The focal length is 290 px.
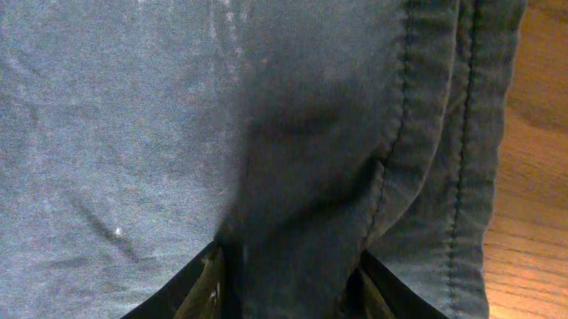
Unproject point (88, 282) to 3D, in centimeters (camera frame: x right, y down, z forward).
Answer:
(-6.9, 4.5, 10.3)

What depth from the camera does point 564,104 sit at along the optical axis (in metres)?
0.08

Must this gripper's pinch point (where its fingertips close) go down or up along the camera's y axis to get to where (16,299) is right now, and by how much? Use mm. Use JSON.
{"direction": "down", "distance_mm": 18}

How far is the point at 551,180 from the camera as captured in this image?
3.43 inches

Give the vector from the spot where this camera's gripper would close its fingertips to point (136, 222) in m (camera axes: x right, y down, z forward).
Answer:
(-0.048, -0.013, 0.001)

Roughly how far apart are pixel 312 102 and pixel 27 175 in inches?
3.74

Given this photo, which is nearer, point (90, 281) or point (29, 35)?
point (29, 35)

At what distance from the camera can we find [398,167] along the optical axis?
3.34 inches

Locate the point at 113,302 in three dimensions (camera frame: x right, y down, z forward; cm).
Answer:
(-6.2, 5.3, 10.5)

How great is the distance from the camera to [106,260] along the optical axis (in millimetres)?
100

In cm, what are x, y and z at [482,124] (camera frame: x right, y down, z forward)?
(5.8, -1.0, 8.2)

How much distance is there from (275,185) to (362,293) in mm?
38

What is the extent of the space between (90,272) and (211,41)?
90mm

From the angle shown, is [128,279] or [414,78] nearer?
[414,78]

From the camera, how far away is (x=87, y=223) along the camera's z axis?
0.10m

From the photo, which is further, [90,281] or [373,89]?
[90,281]

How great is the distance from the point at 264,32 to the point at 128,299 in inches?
4.07

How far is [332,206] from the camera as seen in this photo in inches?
3.49

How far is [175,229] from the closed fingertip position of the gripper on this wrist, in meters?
0.04

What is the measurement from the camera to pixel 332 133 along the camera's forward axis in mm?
85

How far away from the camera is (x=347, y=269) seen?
85 millimetres

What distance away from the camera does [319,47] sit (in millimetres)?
80

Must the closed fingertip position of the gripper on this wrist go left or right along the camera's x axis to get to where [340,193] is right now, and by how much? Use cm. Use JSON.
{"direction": "right", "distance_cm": 1.8}

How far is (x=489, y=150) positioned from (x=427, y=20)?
0.136 ft
